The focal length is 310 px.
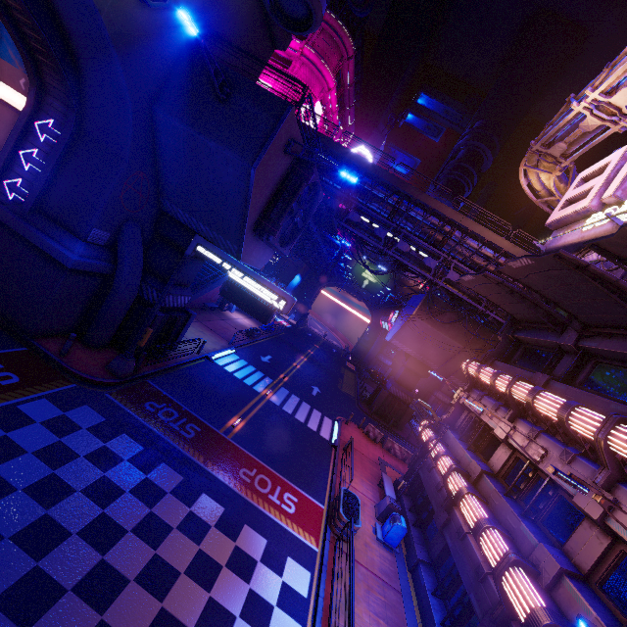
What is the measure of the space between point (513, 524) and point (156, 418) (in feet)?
45.1

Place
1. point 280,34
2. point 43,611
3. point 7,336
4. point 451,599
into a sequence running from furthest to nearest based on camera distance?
1. point 280,34
2. point 7,336
3. point 451,599
4. point 43,611

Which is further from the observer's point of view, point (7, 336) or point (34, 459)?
point (7, 336)

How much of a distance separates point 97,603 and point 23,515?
2762mm

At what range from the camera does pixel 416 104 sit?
230ft

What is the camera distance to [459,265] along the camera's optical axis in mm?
26641

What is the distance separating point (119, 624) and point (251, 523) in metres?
4.94

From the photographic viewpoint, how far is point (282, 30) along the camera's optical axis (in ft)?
52.0

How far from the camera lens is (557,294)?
37.8 feet

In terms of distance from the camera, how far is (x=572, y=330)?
12953 millimetres

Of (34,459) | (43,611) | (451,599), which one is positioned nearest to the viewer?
(43,611)

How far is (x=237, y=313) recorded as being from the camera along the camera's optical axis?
131 feet

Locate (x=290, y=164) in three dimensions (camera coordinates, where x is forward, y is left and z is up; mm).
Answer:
(14172, 1041, 6754)

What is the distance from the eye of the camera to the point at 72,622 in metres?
6.33

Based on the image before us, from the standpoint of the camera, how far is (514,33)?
5862 centimetres

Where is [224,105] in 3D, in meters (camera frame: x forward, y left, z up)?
(12.01, 3.40, 7.97)

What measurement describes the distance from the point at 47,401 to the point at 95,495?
165 inches

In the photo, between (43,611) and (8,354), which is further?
(8,354)

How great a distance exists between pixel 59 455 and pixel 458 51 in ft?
307

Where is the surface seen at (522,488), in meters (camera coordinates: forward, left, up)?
(11.37, -7.58, -6.34)

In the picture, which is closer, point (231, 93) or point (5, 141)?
point (231, 93)

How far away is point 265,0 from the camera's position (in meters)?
12.6

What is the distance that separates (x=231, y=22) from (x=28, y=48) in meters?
7.85
